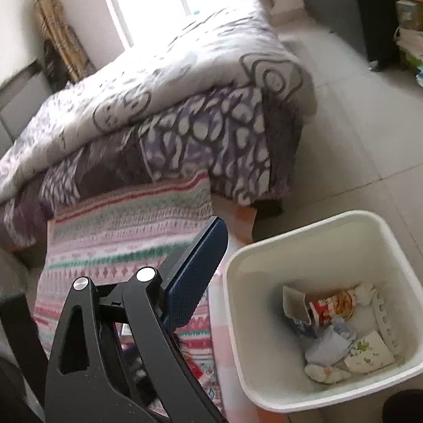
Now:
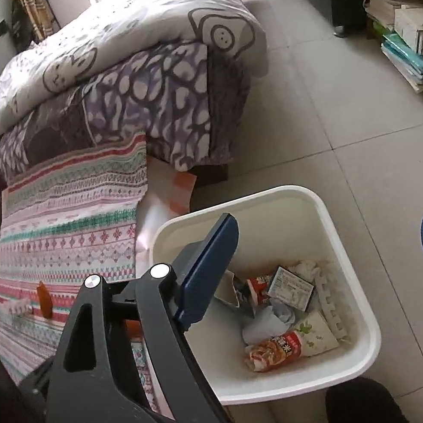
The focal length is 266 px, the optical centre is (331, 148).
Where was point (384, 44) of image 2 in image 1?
[418, 76]
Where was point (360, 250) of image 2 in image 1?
[413, 270]
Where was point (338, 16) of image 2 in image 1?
[372, 52]
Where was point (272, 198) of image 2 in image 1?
[337, 224]
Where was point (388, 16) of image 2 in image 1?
[419, 48]
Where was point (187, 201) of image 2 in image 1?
[249, 232]
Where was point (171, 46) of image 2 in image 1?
[227, 90]
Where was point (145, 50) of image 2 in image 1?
[200, 94]
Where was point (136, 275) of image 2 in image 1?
[209, 299]
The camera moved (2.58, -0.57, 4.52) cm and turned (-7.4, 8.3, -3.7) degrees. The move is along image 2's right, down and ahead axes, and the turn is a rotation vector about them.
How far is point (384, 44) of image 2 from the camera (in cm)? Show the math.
In image 1: (418, 76)
Lens distortion: too large to triangulate
Depth ≈ 82.0 cm
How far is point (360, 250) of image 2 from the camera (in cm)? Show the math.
In image 1: (413, 270)
Lens distortion: too large to triangulate
Depth ≈ 51.6 cm
